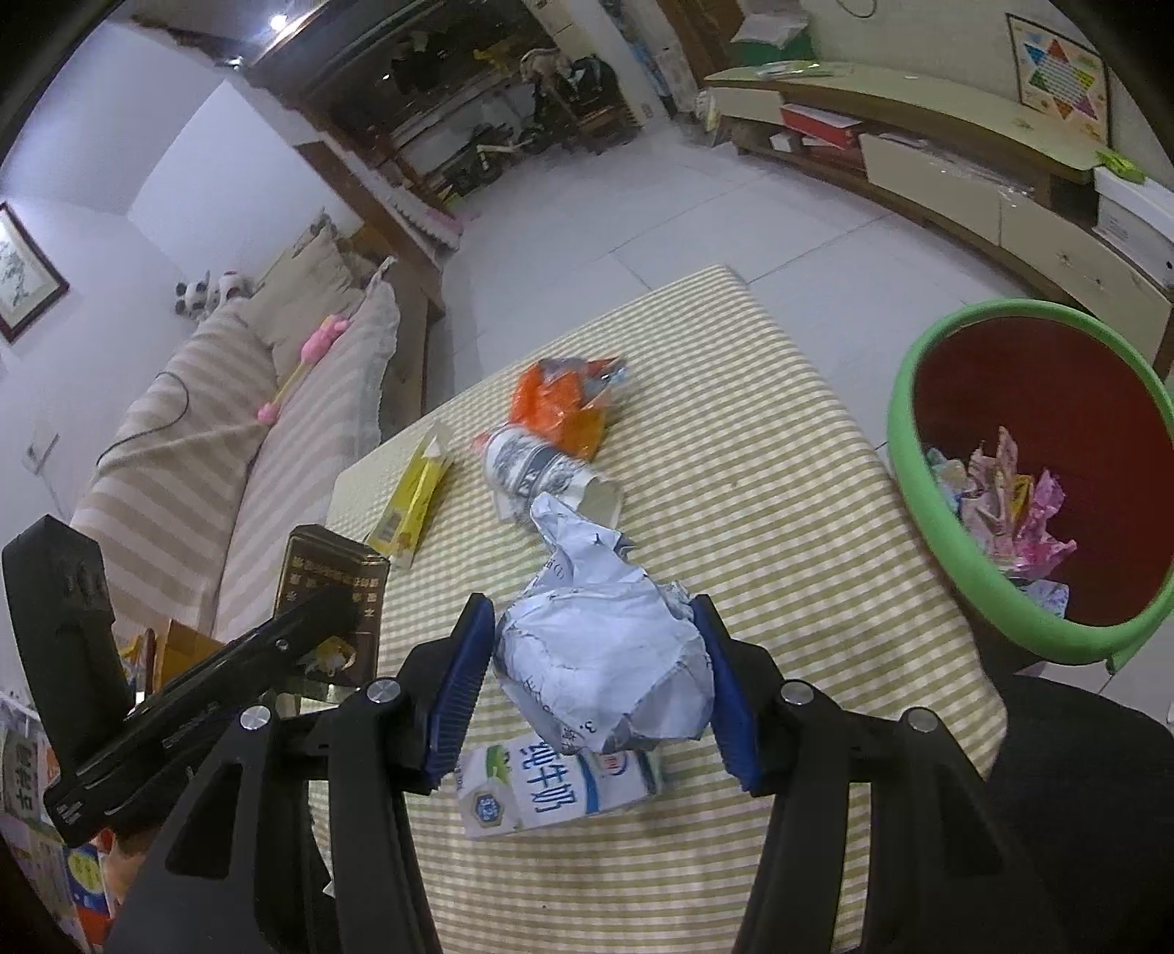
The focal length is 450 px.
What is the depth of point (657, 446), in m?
0.32
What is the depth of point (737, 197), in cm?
130.5
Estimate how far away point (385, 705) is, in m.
0.07
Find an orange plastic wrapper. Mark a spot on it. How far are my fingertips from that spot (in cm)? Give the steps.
Where the fingertips would meet: at (592, 620), depth ~ 12.9 cm
Orange plastic wrapper: at (560, 395), depth ~ 31.2 cm
Forward = object depth - fingertip depth = 31.2 - 12.9 = 18.3 cm
Right of the fingertips ~ -2.1 cm
Down from the fingertips ~ -10.6 cm
Total distance = sqrt(forward**2 + right**2 + down**2) = sqrt(18.3**2 + (-2.1)**2 + (-10.6)**2) = 21.3 cm
